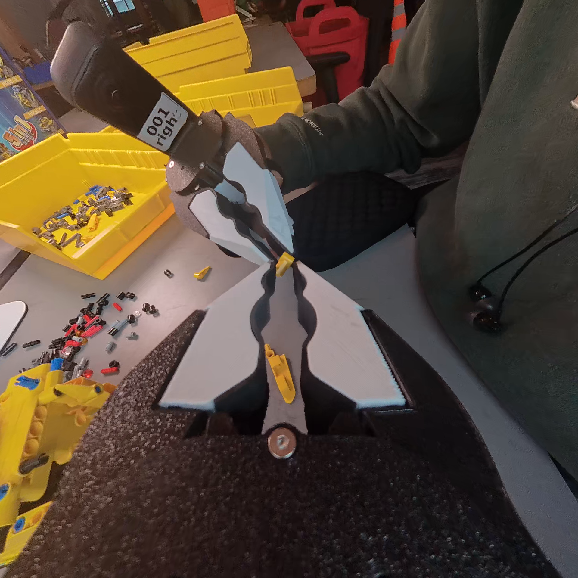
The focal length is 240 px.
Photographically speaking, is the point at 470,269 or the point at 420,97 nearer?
the point at 470,269

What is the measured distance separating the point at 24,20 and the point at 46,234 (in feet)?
11.584

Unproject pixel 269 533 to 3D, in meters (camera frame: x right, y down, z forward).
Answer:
(-0.003, 0.041, 0.040)

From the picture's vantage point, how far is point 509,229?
5.82 inches

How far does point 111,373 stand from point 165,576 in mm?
261

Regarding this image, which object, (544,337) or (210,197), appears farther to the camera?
(210,197)

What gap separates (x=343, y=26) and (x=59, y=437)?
1.301 metres

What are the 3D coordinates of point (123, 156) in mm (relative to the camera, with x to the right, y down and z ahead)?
(-279, -224, 410)

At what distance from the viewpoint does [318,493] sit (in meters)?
0.045

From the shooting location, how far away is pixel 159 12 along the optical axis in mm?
2270

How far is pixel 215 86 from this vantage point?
482 mm

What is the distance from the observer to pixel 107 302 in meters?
0.300

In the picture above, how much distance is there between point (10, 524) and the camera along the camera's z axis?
99mm

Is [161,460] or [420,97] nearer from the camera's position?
[161,460]

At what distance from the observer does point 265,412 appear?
193mm

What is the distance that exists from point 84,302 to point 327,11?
116.5 centimetres

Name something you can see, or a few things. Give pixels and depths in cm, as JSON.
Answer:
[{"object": "grey table", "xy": [194, 250], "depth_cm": 33.6}, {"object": "yellow bin", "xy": [94, 259], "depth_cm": 30.0}]

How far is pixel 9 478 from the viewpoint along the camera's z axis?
10.5 centimetres
